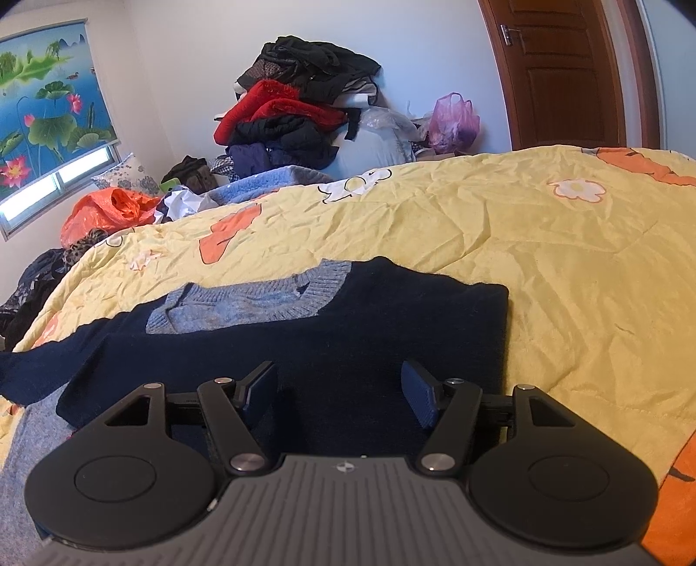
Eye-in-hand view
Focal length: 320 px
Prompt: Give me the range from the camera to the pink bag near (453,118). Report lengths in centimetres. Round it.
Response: approx. 151 centimetres

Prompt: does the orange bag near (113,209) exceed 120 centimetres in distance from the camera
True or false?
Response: false

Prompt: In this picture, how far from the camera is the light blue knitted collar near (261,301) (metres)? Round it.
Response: approx. 0.26 metres

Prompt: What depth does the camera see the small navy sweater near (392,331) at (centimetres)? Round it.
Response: approx. 18 centimetres

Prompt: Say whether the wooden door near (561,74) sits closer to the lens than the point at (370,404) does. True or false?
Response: false

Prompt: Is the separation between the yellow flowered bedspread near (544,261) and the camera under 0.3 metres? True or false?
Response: true

